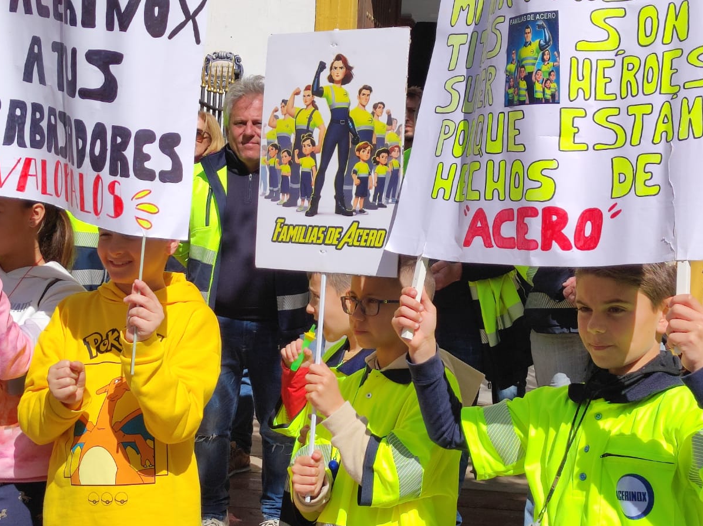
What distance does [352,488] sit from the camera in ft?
8.99

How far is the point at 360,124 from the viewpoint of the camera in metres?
2.81

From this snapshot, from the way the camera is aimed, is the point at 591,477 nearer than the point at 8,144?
Yes

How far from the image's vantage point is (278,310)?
449 centimetres

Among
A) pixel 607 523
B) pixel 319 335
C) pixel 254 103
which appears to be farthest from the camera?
pixel 254 103

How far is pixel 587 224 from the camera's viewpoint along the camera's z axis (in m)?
2.31

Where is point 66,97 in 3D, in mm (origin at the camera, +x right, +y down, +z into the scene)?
(-836, -486, 2901)

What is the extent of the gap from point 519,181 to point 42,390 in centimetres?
146

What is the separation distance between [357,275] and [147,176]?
0.66 meters

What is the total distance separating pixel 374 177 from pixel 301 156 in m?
0.28

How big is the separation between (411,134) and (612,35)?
8.76 ft

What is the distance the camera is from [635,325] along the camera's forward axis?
2310 millimetres

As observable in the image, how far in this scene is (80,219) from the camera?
282 cm

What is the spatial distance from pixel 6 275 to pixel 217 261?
142 centimetres

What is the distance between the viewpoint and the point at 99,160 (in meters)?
2.81

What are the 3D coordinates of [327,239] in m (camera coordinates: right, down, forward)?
(-0.07, -0.07, 2.84)

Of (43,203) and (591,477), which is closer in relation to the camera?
(591,477)

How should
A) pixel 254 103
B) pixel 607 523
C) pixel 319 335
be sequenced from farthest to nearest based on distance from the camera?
pixel 254 103, pixel 319 335, pixel 607 523

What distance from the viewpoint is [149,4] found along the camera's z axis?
2795 millimetres

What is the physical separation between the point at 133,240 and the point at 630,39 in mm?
1489

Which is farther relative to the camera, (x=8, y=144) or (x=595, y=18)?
(x=8, y=144)

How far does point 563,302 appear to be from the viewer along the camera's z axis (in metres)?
4.58

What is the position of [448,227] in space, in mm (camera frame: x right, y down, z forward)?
(254, -92, 2561)
